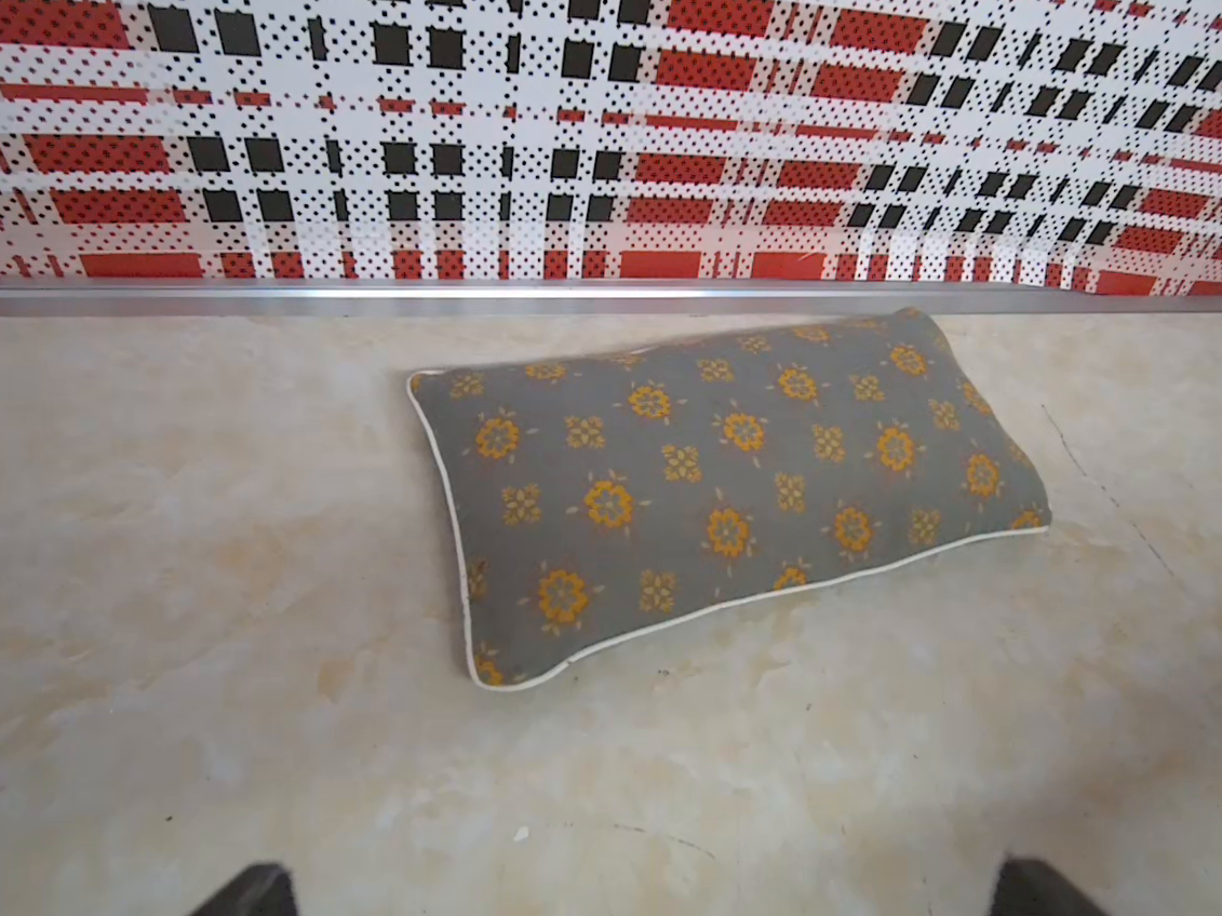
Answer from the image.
the pillow how wide
[inches] Round it. Just the number. Answer: 6
